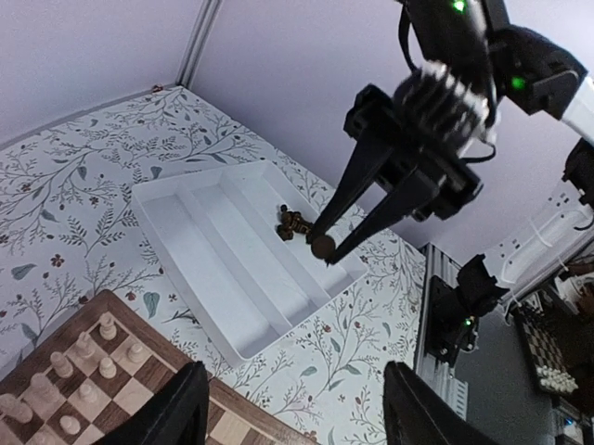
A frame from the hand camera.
- Relative to my fingertips, how far to the side is the board @ (238, 422)? Reply in plain English.
- Estimate: 2.1 inches to the left.
- I need to know whether the white tray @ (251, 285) is less than 23 inches from the hand's fingertips.
- Yes
- In a straight line, how far is the pale chessmen @ (108, 329) from the fingertips? Reply in plain English.
- 9.1 inches.
- I'd like to know the vertical offset, gripper frame, from my fingers' line to the board @ (238, 422). Reply in plain English.
- The board @ (238, 422) is 7.8 inches down.
